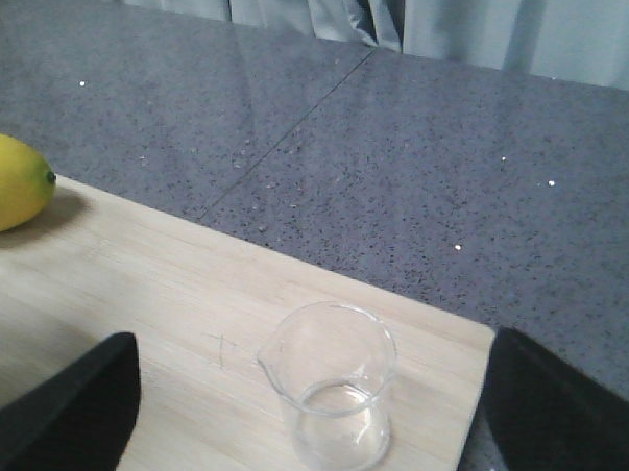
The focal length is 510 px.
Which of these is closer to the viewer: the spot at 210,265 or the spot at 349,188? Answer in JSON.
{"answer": "spot at 210,265"}
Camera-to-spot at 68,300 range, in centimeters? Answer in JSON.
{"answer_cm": 29.8}
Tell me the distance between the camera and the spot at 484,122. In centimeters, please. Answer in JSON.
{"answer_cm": 43.6}
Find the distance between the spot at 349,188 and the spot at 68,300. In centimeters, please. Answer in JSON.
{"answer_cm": 20.2}
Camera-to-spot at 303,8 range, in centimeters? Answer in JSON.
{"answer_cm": 58.7}
